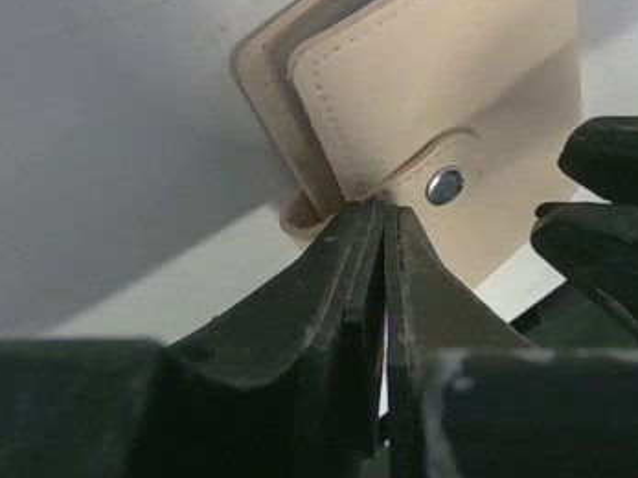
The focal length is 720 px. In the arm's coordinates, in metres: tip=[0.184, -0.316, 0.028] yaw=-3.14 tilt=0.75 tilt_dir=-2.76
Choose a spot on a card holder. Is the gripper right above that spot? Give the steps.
Card holder: at (416, 85)
Where the gripper would land: (328, 166)
Gap right in the picture ≈ 0.012 m
Gap up in the picture ≈ 0.025 m
Picture right, in the arm's axes = (cos(yaw), sin(yaw)) = (cos(-3.14), sin(-3.14)) = (-1.000, -0.002)
Picture up, in the arm's axes = (-sin(yaw), cos(yaw)) = (0.002, -1.000)
Move = gap right × picture right + gap up × picture up = 0.012 × (-1.000, -0.002) + 0.025 × (0.002, -1.000) = (-0.012, -0.025) m
Goal = tip + move = (0.184, -0.316) + (-0.012, -0.025) = (0.172, -0.341) m
Distance to move = √((-0.012)² + (-0.025)²) = 0.028 m
Lined up (within 0.02 m)? 0.028 ≥ 0.02, so no
